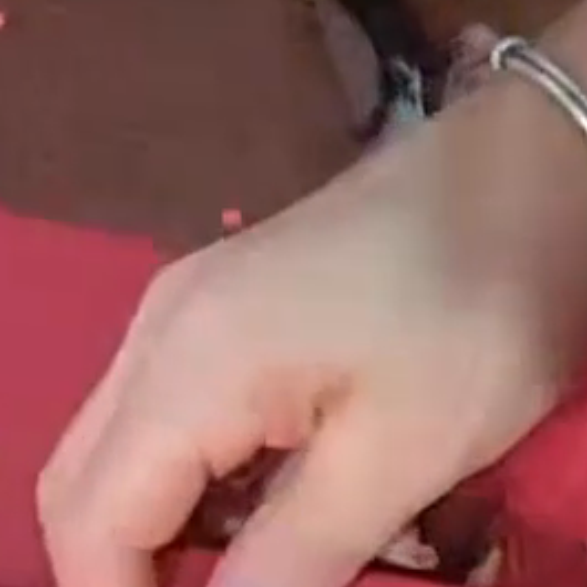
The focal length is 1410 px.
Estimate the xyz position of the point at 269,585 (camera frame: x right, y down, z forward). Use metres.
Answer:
(-0.004, 0.048, 0.230)

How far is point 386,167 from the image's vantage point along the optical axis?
239 mm

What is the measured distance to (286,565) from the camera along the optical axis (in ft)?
0.750

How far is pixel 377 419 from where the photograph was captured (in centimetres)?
22.4

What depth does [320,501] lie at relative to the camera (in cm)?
22.5

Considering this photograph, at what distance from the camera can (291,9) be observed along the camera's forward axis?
365 millimetres

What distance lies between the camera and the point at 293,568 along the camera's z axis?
0.229 meters

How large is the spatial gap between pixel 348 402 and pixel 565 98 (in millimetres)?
62

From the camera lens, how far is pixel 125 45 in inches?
14.28

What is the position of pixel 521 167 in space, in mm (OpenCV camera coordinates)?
(37, -21, 235)

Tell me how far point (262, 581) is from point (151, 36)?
6.98 inches

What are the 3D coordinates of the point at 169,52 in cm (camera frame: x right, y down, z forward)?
(-3.2, -6.3, 36.4)

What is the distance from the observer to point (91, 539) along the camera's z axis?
217 millimetres

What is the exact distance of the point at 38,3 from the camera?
35.6 cm

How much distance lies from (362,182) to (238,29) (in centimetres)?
13.9
